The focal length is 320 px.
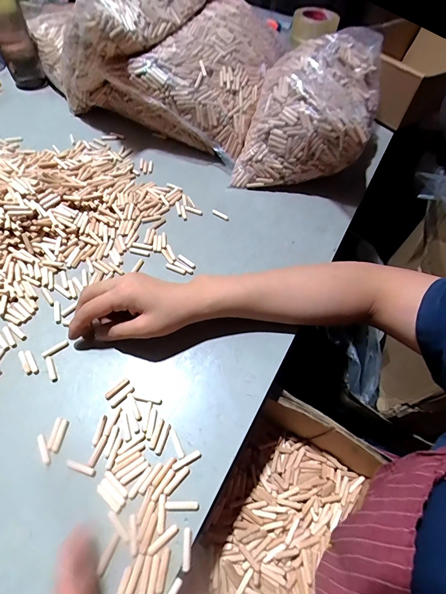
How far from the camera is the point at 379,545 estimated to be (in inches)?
9.03

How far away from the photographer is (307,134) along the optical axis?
459mm

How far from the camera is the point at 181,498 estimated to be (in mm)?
292

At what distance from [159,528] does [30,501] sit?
12.0 centimetres

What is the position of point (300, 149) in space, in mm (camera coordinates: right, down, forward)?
(113, -216, 464)

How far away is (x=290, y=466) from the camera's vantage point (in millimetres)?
420

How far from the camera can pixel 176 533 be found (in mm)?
278

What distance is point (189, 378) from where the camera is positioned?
0.36m

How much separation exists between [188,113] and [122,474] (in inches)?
19.90

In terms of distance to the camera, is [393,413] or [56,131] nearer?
[56,131]

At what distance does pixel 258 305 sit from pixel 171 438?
167mm

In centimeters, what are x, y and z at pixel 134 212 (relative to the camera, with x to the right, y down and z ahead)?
(-13.3, -12.8, 48.1)

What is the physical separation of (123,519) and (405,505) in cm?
23.0

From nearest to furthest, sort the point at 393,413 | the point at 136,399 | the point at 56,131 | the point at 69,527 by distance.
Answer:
the point at 69,527
the point at 136,399
the point at 56,131
the point at 393,413

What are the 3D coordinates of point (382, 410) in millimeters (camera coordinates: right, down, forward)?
(363, 259, 725)

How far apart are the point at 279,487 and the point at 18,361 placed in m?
0.34

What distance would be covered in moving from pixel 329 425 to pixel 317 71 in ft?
1.60

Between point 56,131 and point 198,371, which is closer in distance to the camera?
point 198,371

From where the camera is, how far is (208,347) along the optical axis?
37.6 centimetres

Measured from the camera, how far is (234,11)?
1.795 feet

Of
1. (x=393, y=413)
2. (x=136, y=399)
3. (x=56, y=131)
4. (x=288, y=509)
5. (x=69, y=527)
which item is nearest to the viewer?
(x=69, y=527)

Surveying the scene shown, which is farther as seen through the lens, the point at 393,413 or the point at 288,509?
the point at 393,413

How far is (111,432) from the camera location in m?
0.32
